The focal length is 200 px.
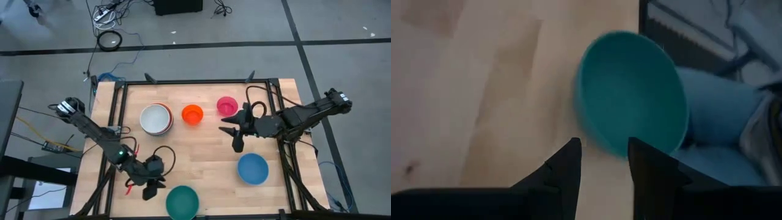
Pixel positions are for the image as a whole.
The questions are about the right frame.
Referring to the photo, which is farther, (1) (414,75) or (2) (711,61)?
(2) (711,61)

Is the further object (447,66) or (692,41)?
(692,41)

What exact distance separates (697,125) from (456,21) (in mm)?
517

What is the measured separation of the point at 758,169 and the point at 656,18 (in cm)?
151.6

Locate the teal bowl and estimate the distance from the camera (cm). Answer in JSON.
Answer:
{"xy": [632, 92], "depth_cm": 29.3}

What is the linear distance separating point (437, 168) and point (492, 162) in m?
0.046

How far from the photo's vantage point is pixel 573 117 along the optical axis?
25.7cm

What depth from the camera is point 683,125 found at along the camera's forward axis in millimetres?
246

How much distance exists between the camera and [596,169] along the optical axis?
0.257 metres

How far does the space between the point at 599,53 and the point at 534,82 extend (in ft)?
0.291

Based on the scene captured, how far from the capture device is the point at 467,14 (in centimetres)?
22.2

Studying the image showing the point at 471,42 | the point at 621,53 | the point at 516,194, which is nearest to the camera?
the point at 516,194

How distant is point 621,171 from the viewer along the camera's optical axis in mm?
275

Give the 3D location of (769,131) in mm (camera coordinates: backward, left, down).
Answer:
(-484, -450, 49)

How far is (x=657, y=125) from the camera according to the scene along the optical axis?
0.271 meters

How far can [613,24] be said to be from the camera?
0.331 metres

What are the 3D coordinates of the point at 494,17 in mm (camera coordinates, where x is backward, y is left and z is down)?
(-236, 113, -114)

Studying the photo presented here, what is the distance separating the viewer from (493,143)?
0.207 metres
